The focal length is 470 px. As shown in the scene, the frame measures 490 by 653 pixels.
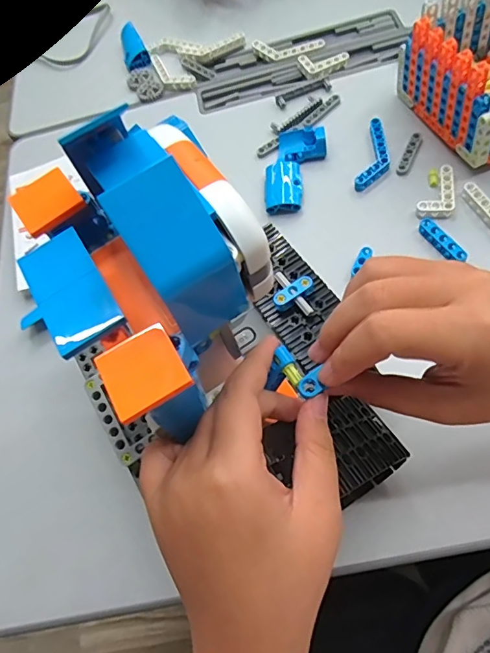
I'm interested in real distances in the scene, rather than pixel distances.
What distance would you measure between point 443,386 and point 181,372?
4.65 inches

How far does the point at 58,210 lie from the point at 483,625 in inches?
15.65

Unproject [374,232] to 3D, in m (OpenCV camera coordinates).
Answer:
(0.112, -0.081, 0.410)

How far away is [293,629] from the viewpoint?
7.25 inches

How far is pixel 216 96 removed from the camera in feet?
1.69

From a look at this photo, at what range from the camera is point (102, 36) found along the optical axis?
59.8 cm

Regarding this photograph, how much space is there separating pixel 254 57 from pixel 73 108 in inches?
8.49

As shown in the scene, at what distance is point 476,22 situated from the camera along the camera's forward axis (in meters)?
0.43

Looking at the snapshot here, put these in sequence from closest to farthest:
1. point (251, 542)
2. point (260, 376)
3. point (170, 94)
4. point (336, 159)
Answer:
point (251, 542), point (260, 376), point (336, 159), point (170, 94)

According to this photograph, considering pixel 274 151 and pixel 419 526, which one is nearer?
pixel 419 526

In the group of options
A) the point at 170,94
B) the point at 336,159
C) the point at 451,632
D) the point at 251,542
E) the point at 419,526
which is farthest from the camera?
the point at 170,94

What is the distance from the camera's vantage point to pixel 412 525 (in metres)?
0.31

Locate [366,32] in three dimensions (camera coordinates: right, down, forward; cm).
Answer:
(13.3, -32.2, 52.0)

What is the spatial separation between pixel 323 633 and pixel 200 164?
415 mm

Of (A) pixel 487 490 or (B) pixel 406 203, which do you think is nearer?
(A) pixel 487 490

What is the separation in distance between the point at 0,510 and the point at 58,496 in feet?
0.14

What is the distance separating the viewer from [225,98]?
20.22 inches

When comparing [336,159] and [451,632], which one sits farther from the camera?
[336,159]

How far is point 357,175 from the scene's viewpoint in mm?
434

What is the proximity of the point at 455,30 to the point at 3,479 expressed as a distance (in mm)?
540

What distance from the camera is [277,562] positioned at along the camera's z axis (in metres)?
0.18

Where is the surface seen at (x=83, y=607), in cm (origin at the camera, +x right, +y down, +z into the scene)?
(-10.8, 18.7, 31.5)

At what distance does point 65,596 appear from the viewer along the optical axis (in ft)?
1.04
